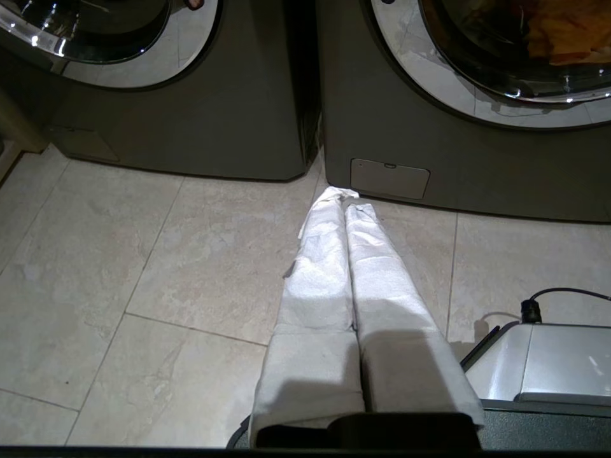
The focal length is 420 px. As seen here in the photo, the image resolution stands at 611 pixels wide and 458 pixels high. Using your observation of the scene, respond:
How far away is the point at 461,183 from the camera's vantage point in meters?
0.937

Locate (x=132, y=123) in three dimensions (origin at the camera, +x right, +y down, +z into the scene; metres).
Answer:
(-0.437, -0.265, 1.055)

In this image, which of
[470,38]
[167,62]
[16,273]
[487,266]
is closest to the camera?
[470,38]

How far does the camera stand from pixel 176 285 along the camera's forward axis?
1066mm

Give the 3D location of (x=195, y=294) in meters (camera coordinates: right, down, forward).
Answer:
(-0.277, 0.163, 1.044)

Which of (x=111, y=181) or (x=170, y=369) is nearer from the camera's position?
(x=170, y=369)

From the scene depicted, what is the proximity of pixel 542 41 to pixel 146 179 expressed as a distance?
1.059 m

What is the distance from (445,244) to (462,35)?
50.8 cm

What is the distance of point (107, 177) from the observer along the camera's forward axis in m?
1.297

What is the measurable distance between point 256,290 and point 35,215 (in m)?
0.769

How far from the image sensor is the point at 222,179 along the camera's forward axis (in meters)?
1.213

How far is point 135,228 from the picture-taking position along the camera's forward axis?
1.181 meters

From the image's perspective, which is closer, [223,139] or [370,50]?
[370,50]

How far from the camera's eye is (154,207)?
1207 millimetres

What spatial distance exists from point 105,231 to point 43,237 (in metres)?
0.200

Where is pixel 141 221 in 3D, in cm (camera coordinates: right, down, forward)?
(-46.9, -2.2, 119.1)

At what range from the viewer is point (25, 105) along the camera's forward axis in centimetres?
111.0

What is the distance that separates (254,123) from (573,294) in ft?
2.659

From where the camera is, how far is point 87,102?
1.024 metres

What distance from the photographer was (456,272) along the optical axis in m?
0.986

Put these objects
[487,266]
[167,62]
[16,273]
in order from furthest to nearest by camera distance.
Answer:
[16,273] > [487,266] > [167,62]

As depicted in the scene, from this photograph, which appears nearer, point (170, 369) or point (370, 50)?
point (370, 50)

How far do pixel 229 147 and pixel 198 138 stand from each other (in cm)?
8.0
